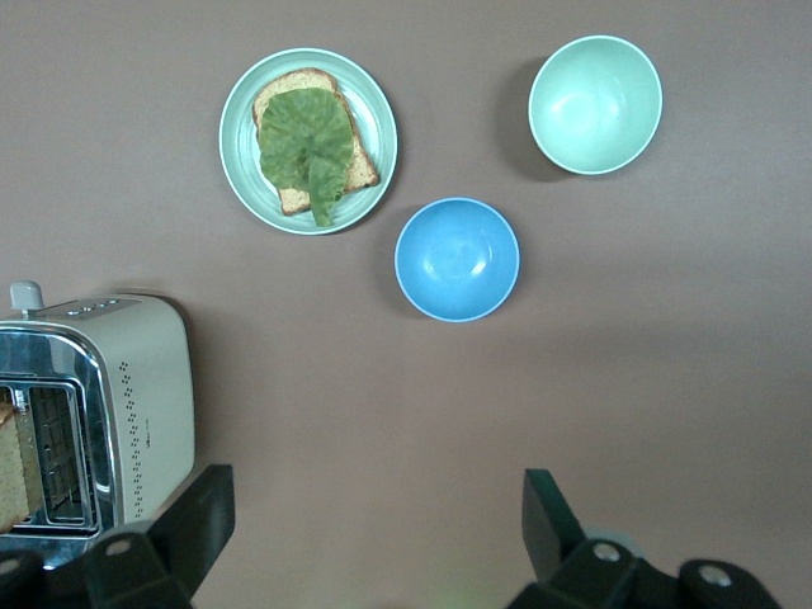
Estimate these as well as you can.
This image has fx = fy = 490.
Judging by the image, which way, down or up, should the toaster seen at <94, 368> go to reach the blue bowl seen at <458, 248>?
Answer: up
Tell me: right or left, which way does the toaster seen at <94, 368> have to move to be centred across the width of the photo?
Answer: right
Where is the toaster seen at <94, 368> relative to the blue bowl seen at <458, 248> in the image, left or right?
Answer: left
